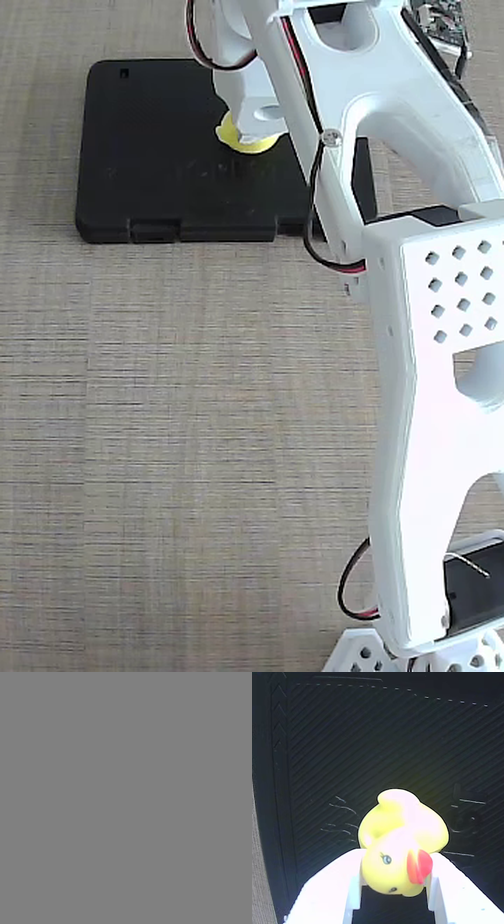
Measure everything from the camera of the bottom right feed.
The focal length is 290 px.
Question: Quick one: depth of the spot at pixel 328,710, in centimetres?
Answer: 11.6 cm

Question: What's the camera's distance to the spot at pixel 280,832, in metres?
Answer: 0.151 m

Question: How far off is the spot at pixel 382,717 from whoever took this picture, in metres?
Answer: 0.113 m

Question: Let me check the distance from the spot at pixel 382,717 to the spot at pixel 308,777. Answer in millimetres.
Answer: 45 mm

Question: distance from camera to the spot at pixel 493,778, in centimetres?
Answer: 11.6 cm

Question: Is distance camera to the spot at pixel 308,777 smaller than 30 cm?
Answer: Yes

